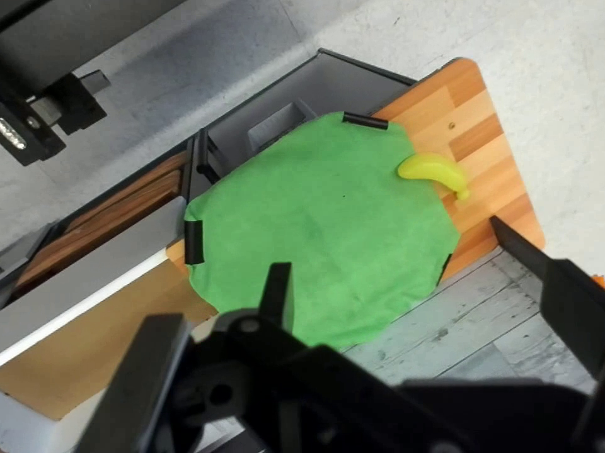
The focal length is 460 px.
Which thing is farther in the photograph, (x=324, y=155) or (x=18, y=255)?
(x=18, y=255)

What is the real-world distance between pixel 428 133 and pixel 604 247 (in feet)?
3.816

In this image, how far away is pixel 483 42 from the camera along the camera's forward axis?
1012 mm

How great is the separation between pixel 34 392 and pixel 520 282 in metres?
0.654

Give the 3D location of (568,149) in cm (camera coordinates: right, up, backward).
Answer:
(70.3, 20.5, -116.7)

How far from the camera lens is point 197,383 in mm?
101

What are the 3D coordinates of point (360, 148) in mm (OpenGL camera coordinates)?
(61, 82, -481)

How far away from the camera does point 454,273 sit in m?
0.584

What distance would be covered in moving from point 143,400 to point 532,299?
0.497 m

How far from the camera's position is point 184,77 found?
0.958 metres

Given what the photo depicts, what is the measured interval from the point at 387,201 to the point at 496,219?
147 millimetres

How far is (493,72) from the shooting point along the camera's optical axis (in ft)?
3.430

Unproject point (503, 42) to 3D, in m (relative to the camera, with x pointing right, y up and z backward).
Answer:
(0.459, 0.421, -1.020)

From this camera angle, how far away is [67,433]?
26.44 inches

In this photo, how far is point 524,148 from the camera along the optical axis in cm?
114.3

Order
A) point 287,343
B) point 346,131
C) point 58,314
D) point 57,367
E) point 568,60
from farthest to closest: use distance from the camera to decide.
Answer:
point 568,60 → point 57,367 → point 58,314 → point 346,131 → point 287,343

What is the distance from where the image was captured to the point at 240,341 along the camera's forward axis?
0.351ft

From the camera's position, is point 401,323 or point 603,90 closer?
point 401,323

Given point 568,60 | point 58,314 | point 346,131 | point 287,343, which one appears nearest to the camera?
point 287,343

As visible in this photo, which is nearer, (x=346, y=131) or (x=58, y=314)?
(x=346, y=131)

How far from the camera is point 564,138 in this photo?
3.776ft

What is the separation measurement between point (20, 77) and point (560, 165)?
1239mm
